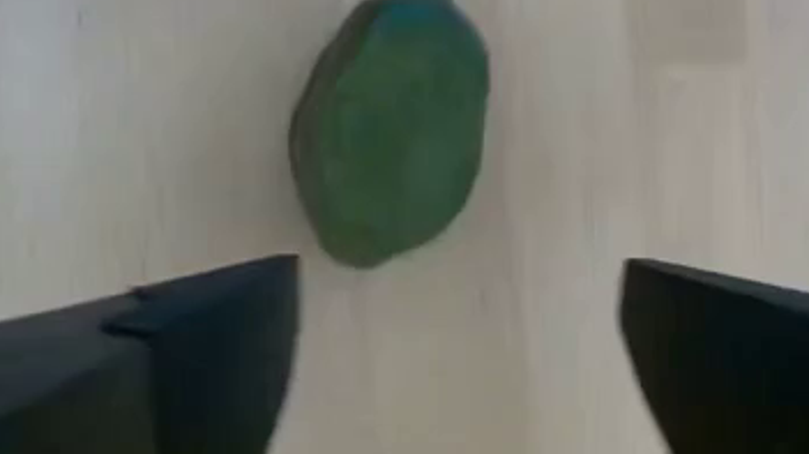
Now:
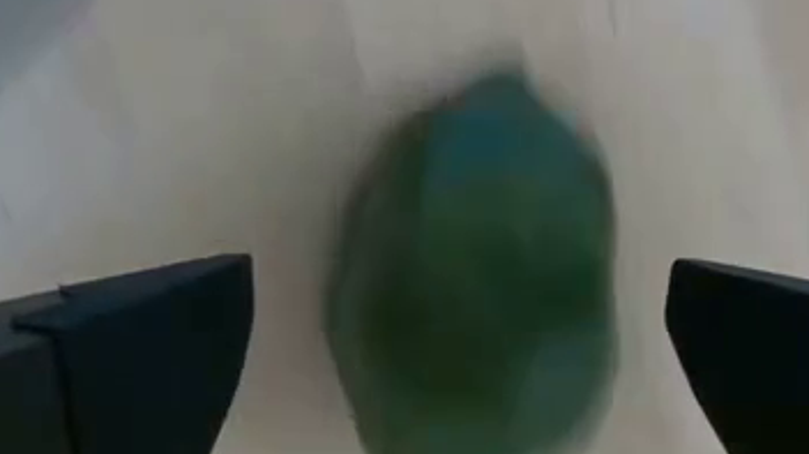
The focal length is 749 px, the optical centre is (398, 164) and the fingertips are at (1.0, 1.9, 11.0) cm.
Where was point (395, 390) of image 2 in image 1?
[330, 173]
